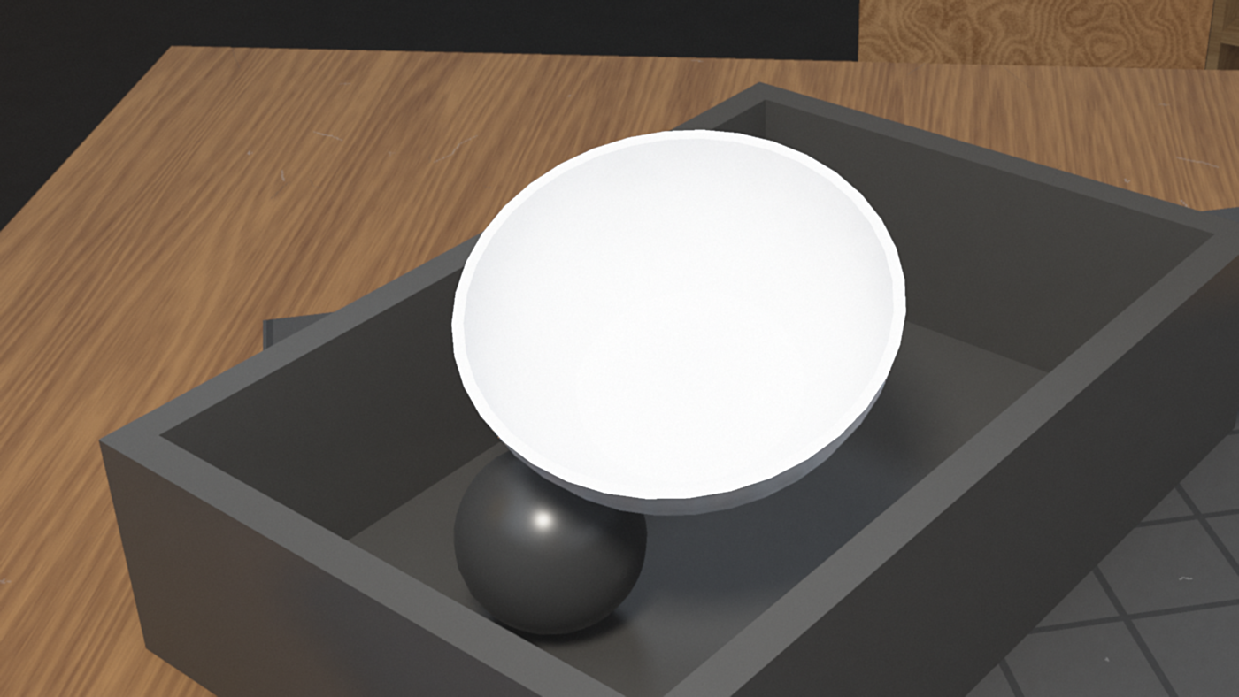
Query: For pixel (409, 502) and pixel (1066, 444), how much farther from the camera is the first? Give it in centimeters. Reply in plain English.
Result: From the viewpoint, pixel (409, 502) is farther than pixel (1066, 444) by approximately 8.6 cm.
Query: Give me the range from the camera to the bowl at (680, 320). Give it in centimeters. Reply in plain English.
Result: The camera sees the bowl at (680, 320) at a depth of 55.6 cm.
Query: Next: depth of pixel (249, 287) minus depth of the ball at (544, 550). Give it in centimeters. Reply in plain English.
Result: Measured from the camera, pixel (249, 287) sits behind the ball at (544, 550) by 22.6 cm.
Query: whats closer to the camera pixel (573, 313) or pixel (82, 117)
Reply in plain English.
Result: When pixel (573, 313) and pixel (82, 117) are compared by distance to the camera, the closer is pixel (573, 313).
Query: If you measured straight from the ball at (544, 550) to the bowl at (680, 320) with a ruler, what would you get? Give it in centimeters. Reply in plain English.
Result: The real-world distance between the ball at (544, 550) and the bowl at (680, 320) is approximately 8.6 cm.
